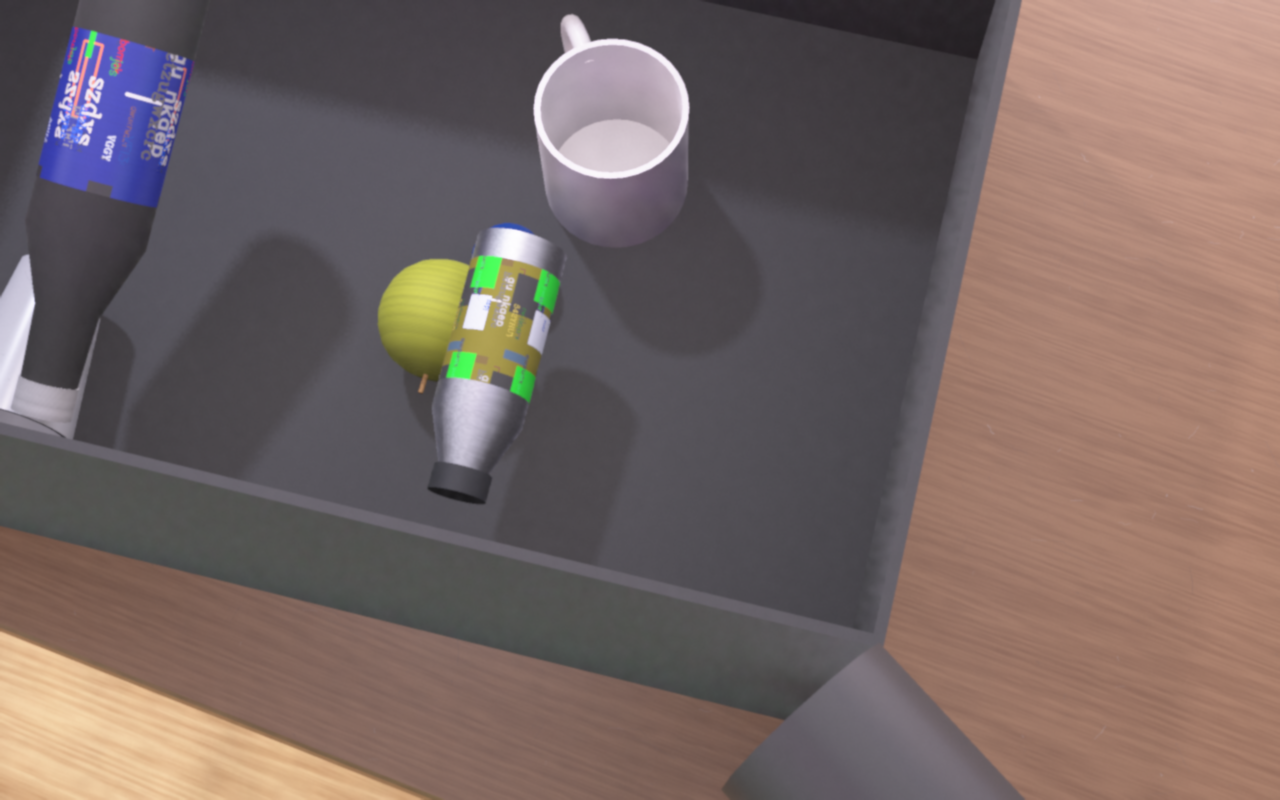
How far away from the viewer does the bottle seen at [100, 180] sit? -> about 0.930 metres
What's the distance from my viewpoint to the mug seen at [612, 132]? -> about 1.085 metres
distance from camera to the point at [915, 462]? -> about 0.798 metres
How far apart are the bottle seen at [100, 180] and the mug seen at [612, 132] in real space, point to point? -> about 0.294 metres
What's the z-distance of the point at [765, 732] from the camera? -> about 0.983 metres
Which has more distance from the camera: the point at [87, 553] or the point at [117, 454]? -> the point at [87, 553]
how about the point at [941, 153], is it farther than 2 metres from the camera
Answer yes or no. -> no
